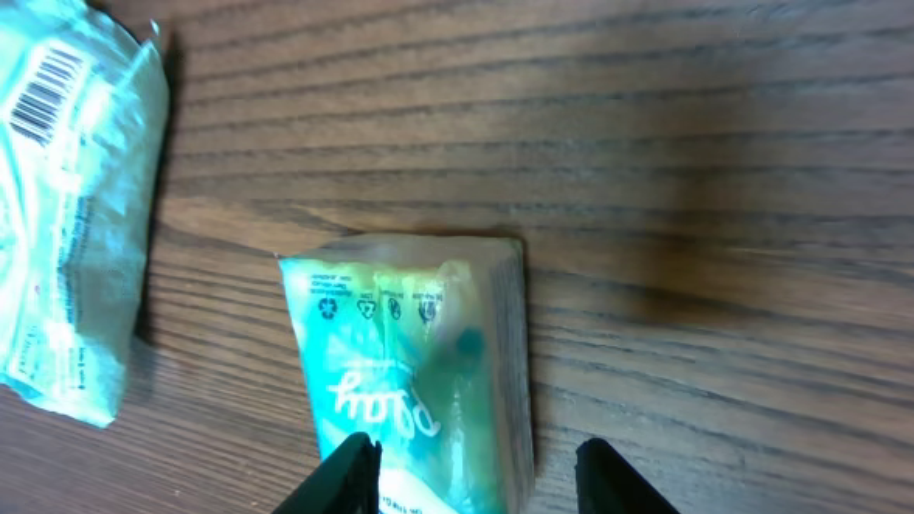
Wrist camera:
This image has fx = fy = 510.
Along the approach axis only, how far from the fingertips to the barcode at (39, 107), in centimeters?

That'd be 5.6 cm.

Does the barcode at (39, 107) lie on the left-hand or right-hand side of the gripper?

My answer: left.

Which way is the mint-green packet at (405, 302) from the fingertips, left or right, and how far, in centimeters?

From here, 1.7 cm left.

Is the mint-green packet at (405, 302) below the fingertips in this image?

No.

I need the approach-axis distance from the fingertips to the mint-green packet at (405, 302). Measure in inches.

Approximately 0.7 in.

